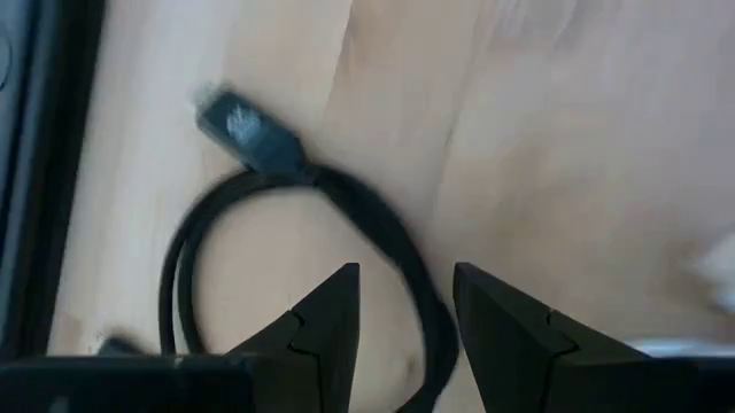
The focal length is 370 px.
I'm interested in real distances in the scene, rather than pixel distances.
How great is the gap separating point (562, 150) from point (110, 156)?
0.181m

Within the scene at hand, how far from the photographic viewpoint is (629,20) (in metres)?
0.107

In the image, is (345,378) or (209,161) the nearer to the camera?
(345,378)

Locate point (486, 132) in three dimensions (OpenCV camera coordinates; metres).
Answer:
(0.037, -0.025, 0.119)

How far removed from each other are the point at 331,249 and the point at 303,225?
1.4 cm

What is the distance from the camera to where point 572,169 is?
0.368 feet

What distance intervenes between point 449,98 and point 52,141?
0.174 meters

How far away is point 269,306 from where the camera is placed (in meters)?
0.144

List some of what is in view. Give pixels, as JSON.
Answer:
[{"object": "black USB cable", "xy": [379, 224]}]

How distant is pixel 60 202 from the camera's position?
17.0 centimetres

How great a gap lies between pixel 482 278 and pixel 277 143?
78mm

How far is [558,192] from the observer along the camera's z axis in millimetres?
114

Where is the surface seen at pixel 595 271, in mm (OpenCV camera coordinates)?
(68, 18, 112)

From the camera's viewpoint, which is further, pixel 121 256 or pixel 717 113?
pixel 121 256

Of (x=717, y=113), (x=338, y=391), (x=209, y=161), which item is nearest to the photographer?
(x=338, y=391)

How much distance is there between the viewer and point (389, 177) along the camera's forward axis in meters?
0.128

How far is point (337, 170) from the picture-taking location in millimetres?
132

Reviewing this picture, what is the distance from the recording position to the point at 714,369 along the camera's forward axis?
0.035 metres
